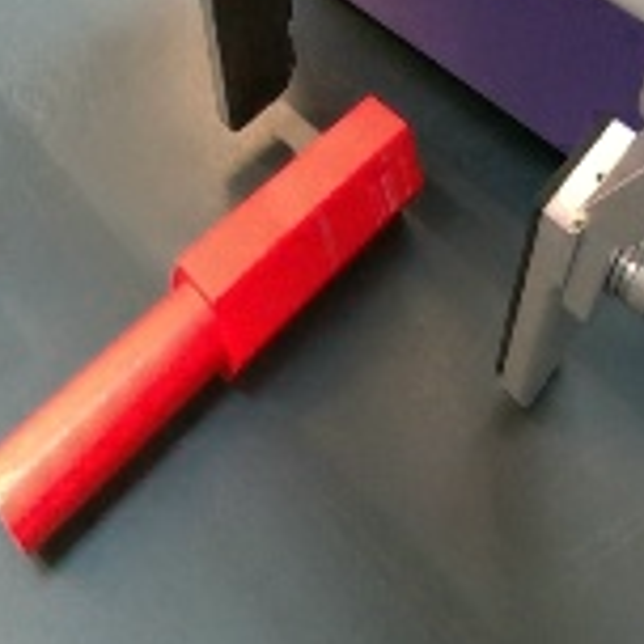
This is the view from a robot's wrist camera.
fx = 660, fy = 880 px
How far does pixel (141, 36) lie from the point of view of this shot?
Answer:
approx. 0.201m
From where this photo was taken, how far away is pixel (112, 226)?
Answer:
approx. 0.163m
what's the real distance pixel (112, 226) to pixel (141, 36)
Answer:
approx. 0.061m
For this image, determine the depth of pixel (607, 438).
Answer:
approx. 0.130m
Compute the depth of pixel (108, 154) in camera coordinates.
Answer:
approx. 0.176m
